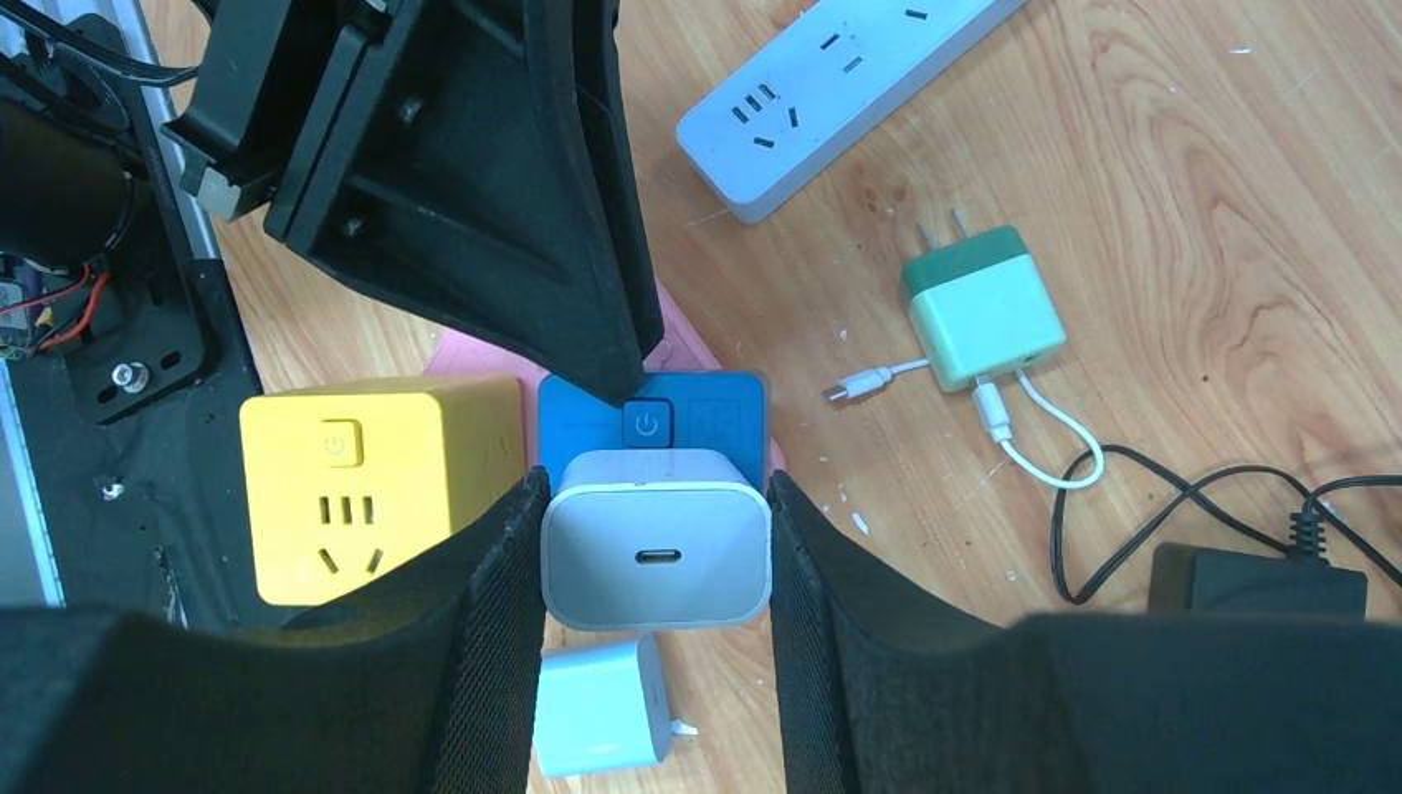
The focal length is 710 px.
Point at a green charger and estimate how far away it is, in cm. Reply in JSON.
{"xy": [986, 321], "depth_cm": 23.2}
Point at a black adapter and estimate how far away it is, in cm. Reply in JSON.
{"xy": [1204, 579], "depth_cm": 21.0}
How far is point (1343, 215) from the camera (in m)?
0.241
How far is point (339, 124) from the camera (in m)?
0.125
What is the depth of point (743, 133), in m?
0.256
